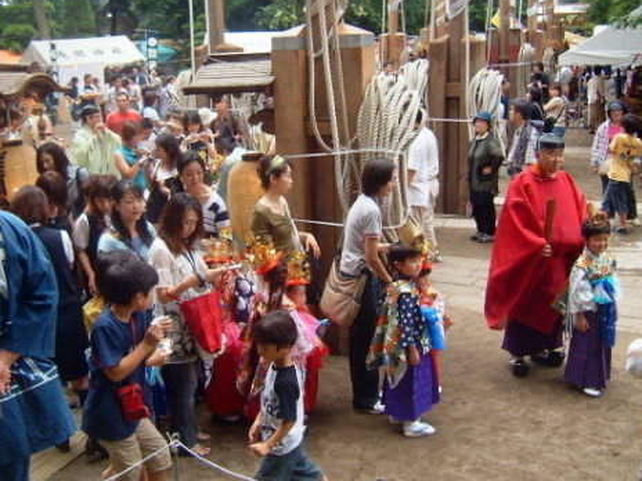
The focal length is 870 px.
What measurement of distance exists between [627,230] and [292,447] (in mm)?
7714

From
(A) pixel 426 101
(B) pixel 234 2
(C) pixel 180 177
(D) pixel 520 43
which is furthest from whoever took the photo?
(B) pixel 234 2

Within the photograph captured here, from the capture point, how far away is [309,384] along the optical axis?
5.18 meters

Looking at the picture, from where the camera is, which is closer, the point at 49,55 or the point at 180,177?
the point at 180,177

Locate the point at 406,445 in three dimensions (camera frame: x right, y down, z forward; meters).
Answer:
(0.48, 1.17, 4.94)

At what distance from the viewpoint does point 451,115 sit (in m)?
10.6

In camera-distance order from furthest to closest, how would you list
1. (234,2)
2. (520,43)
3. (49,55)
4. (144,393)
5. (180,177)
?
1. (234,2)
2. (49,55)
3. (520,43)
4. (180,177)
5. (144,393)

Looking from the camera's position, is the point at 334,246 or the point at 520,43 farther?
the point at 520,43

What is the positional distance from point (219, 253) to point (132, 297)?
4.86 feet

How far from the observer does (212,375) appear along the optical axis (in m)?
5.12

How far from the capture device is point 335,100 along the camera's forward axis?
5.95m

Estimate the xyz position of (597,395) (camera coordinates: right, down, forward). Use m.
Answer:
(1.78, 1.00, 5.60)

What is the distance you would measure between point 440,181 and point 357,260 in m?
6.05

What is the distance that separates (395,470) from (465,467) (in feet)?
1.25

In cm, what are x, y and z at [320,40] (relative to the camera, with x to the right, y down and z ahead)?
(0, -134, 588)

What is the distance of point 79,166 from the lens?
750 centimetres

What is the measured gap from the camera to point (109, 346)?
3.63 meters

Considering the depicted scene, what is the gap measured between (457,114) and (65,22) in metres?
30.6

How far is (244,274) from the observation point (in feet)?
17.5

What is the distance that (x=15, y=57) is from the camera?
29.0 meters

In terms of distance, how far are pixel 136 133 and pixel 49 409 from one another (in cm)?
510

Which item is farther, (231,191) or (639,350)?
(231,191)

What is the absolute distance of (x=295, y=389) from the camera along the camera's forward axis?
148 inches
